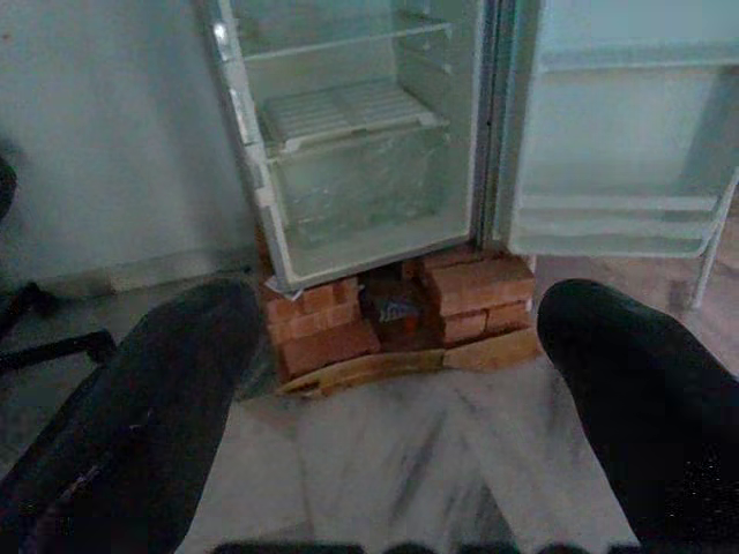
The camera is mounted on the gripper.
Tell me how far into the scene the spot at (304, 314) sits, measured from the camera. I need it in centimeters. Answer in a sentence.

The depth of the spot at (304, 314) is 99.1 centimeters.

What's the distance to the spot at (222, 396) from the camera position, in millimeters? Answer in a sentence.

Seen from the camera, the spot at (222, 396) lies at a depth of 84 millimeters.

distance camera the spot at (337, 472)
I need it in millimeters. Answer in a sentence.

Looking through the camera, the spot at (337, 472) is about 850 millimeters away.

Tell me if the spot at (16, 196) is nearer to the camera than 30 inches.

No

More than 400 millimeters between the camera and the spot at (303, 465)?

Yes

